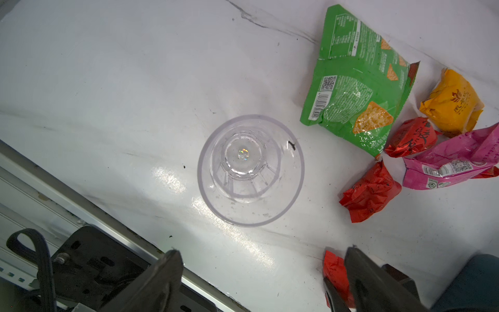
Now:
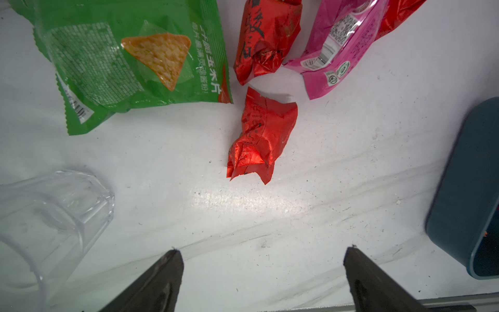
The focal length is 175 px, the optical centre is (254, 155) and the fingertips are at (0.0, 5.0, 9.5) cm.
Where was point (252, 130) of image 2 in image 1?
[381, 184]
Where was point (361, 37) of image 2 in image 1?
[466, 176]
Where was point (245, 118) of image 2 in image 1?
[381, 175]
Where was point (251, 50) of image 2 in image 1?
[414, 145]
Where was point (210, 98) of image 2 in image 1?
[370, 151]
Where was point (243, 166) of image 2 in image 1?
[354, 202]
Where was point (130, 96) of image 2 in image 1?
[335, 122]
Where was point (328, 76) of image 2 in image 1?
[429, 182]
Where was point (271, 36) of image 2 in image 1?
[426, 145]
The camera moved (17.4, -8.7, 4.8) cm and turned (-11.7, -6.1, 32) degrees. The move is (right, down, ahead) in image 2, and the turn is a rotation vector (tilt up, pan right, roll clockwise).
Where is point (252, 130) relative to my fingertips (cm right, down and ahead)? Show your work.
In image 1: (381, 184)
Lens distortion: small
With the camera's turn undone = (381, 184) rotated by (11.7, 6.1, -32) degrees = (401, 65)
Shift in x = 401 - 252 = 149 px
Pixels from centre = 401 - 254 = 147 px
Depth = (focal length * move right - pixels from centre * move ahead) / shift = (175 * 17.4 - 147 * 4.8) / 149 = (3045 - 705.6) / 149 = 2339.4 / 149 = 15.7 cm
Right of the camera = (x - centre x) * depth / focal length = (252 - 254) * 15.7 / 175 = -0.2 cm
Down from the camera = (y - centre y) * depth / focal length = (130 - 155) * 15.7 / 175 = -2.2 cm
From the fingertips = (right, down, depth) - fingertips = (-0.2, -2.2, 15.7) - (0.0, 5.0, 9.5) = (-0.2, -7.2, 6.2) cm
Between the fingers? no
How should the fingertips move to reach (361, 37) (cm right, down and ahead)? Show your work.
In image 1: (466, 176)
Lens distortion: small
With the camera's turn undone = (466, 176) rotated by (11.7, 6.1, -32) degrees = (500, -7)
Shift in x = 500 - 361 = 139 px
Pixels from centre = 500 - 254 = 246 px
Depth = (focal length * move right - pixels from centre * move ahead) / shift = (175 * 17.4 - 246 * 4.8) / 139 = (3045 - 1180.8) / 139 = 1864.2 / 139 = 13.4 cm
Right of the camera ≈ 8.2 cm
Down from the camera ≈ -8.5 cm
From the fingertips = (right, down, depth) - fingertips = (8.2, -8.5, 13.4) - (0.0, 5.0, 9.5) = (8.2, -13.5, 3.9) cm
Between the fingers? no
